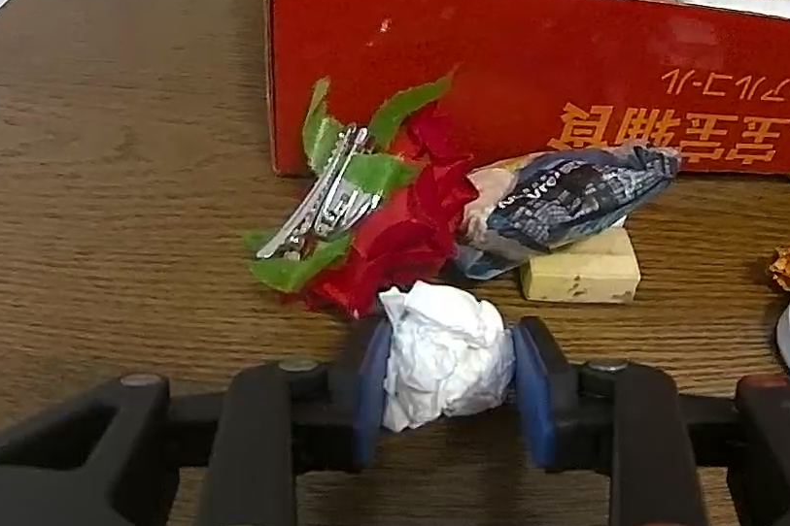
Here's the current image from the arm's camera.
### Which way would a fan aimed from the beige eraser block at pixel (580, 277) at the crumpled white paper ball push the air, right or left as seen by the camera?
left

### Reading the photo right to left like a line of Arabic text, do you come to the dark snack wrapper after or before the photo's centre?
before

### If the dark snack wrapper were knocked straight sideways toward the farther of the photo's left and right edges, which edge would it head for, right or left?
left

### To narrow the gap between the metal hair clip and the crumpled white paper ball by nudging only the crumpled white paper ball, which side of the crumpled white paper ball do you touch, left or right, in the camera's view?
right

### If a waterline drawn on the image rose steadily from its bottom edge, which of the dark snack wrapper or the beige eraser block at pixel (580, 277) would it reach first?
the beige eraser block

